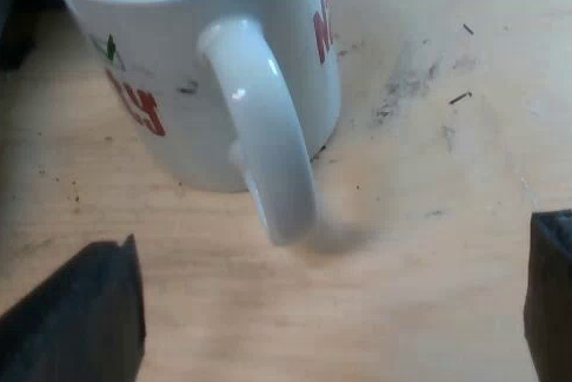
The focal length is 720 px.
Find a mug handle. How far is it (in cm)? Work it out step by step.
Location: (270, 153)
Edges: (228, 19), (294, 239)
Span in pixels = √((294 − 228)² + (239 − 19)²) = 230 px
Actual span ≈ 6.6 cm
Distance from the camera = focal length × actual span ÷ span in pixels = 720 × 6.6 ÷ 230 = 20.7 cm
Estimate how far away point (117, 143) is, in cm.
28.9
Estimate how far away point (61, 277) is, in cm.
9.4
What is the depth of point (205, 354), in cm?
23.0
